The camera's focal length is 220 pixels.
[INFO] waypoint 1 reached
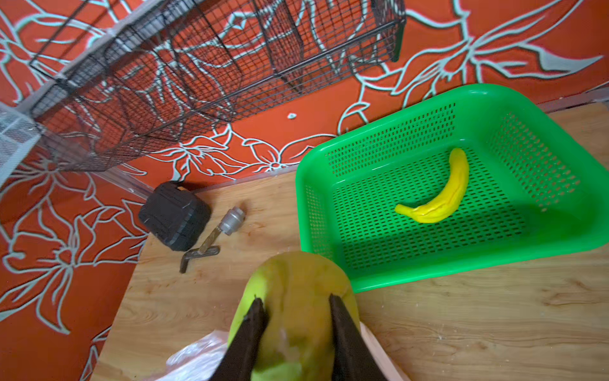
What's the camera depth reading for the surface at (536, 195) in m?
0.326
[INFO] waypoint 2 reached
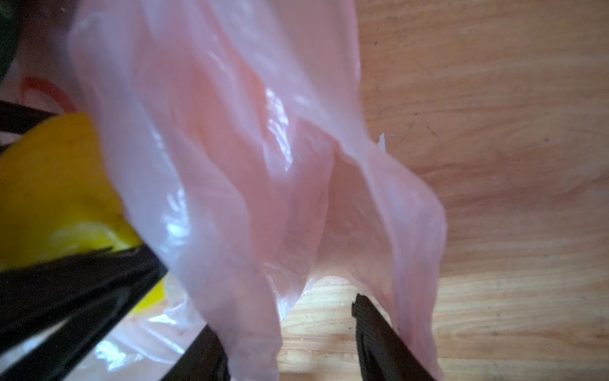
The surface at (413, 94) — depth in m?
0.108
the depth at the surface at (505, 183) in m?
0.112
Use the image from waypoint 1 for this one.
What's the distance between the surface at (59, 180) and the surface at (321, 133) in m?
0.717
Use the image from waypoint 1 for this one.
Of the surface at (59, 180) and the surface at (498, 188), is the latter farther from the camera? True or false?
False.
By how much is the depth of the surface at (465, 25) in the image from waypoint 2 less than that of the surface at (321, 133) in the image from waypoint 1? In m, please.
0.410
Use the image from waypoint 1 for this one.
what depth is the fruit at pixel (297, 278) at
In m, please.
0.091
